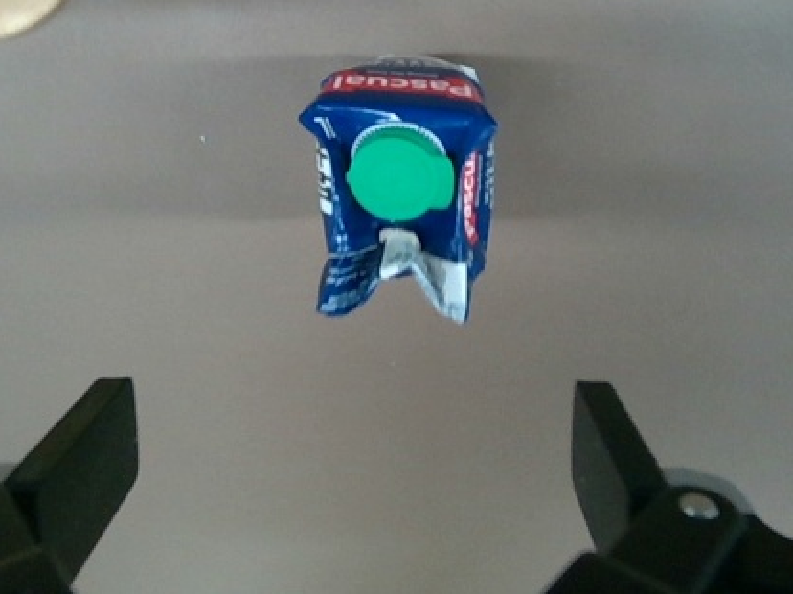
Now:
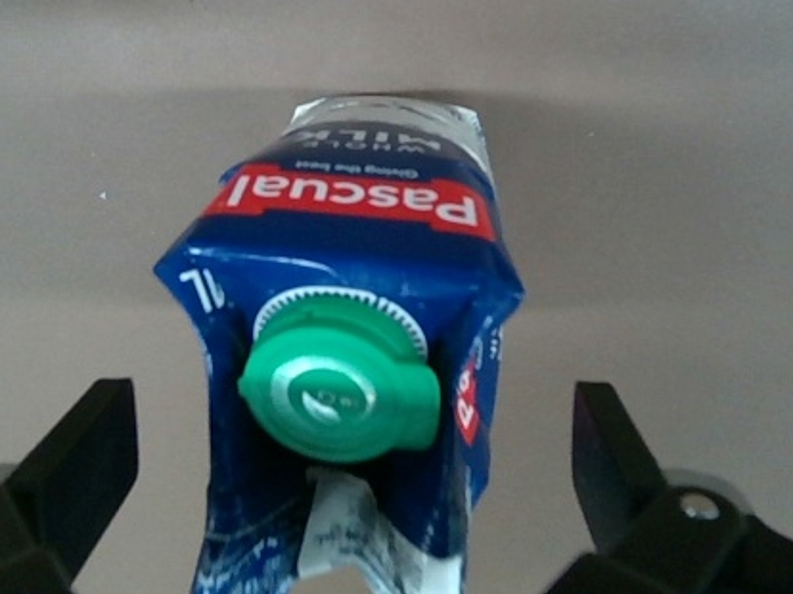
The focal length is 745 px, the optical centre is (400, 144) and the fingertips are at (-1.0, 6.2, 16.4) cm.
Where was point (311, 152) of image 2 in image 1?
[374, 67]
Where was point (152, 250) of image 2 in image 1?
[239, 178]
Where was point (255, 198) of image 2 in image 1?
[348, 85]
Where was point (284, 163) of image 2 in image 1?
[361, 71]
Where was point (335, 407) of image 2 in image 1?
[398, 183]
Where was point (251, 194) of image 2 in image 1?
[346, 83]
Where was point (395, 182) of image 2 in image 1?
[425, 78]
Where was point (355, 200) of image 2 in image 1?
[403, 85]
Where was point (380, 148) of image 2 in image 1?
[414, 66]
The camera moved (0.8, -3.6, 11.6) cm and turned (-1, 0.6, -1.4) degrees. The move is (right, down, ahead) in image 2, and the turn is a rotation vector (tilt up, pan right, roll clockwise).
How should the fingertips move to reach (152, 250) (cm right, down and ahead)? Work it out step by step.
Same point in image 1: (239, 178)
Lens distortion: small
Without the rotation = (239, 178) rotated by (1, -0.6, 1.4) degrees = (230, 161)
Parallax in y = 161 - 250 = -89 px
Pixels from centre = 161 - 144 = 17 px
Depth = (focal length * move down - pixels from centre * move ahead) / parallax = (745 * (-3.6) - 17 * 11.6) / (-89) = (-2682 - 197.2) / (-89) = -2879.2 / (-89) = 32.4 cm
Right of the camera = (x - centre x) * depth / focal length = (152 - 400) * 32.4 / 745 = -10.8 cm
Down from the camera = (y - centre y) * depth / focal length = (250 - 144) * 32.4 / 745 = 4.6 cm
From the fingertips = (right, down, depth) - fingertips = (-10.8, 4.6, 32.4) - (-1.0, 6.2, 16.4) = (-9.8, -1.6, 16.0) cm
If I closed now, would that point be between the fingertips? no
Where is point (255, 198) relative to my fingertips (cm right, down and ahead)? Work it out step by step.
Same point in image 1: (348, 85)
Lens distortion: small
Without the rotation = (348, 85) rotated by (1, -0.6, 1.4) degrees = (342, 70)
Parallax in y = 70 - 198 = -128 px
Pixels from centre = 70 - 144 = -74 px
Depth = (focal length * move down - pixels from centre * move ahead) / parallax = (745 * (-3.6) - (-74) * 11.6) / (-128) = (-2682 - (-858.4)) / (-128) = -1823.6 / (-128) = 14.2 cm
Right of the camera = (x - centre x) * depth / focal length = (255 - 400) * 14.2 / 745 = -2.8 cm
Down from the camera = (y - centre y) * depth / focal length = (198 - 144) * 14.2 / 745 = 1.0 cm
From the fingertips = (right, down, depth) - fingertips = (-2.8, 1.0, 14.2) - (-1.0, 6.2, 16.4) = (-1.8, -5.2, -2.2) cm
If I closed now, would that point be between the fingertips? no
